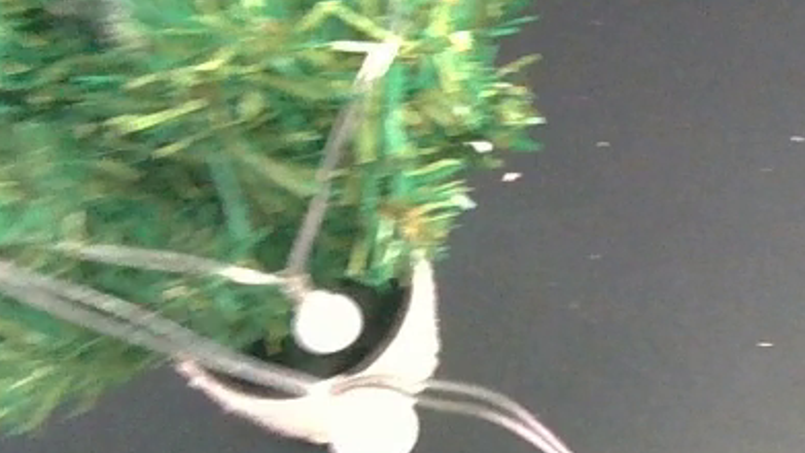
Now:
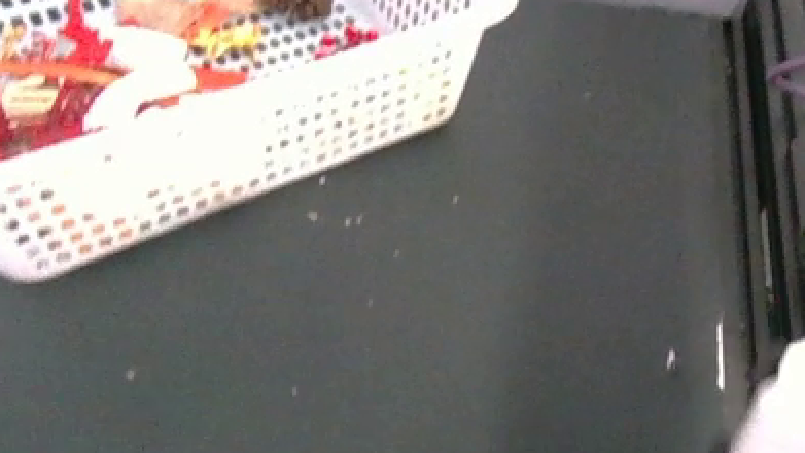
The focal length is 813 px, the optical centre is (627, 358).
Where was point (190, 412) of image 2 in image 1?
[510, 17]
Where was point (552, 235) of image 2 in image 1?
out of view
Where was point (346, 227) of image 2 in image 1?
out of view
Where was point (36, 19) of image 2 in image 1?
out of view
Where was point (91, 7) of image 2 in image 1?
out of view
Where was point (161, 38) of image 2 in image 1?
out of view
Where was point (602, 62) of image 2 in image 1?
out of view
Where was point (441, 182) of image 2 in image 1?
out of view
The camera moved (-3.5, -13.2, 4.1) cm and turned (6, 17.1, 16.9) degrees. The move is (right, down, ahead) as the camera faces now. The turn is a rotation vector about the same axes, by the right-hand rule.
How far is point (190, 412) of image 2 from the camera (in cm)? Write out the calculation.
In image 1: (510, 17)
Lens distortion: small
With the camera's turn undone = (510, 17) rotated by (-6, -17.1, -16.9) degrees = (163, 170)
Disparity in y = 170 − 412 = -242 px
Pixels from centre = 170 − 358 = -188 px
Depth = (focal length × move down − pixels from centre × move ahead) / disparity = (813 × (-13.2) − (-188) × 4.1) / (-242) = (-10731.6 − (-770.8)) / (-242) = -9960.8 / (-242) = 41.2 cm
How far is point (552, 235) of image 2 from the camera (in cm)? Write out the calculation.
In image 1: out of view, so can't triangulate
Depth ≈ 50.8 cm
